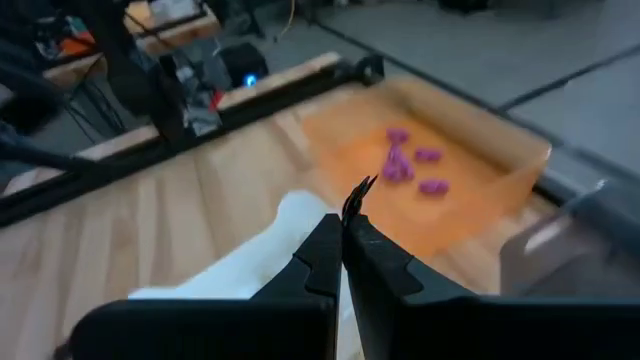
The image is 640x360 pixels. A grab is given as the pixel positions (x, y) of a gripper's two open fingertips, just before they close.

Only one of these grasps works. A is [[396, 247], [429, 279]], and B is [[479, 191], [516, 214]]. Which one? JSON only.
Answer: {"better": "B", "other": "slips"}

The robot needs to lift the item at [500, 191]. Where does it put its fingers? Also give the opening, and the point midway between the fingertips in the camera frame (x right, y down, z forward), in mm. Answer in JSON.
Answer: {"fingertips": [[474, 191], [500, 228]], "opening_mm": 52, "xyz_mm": [165, 30, 316]}

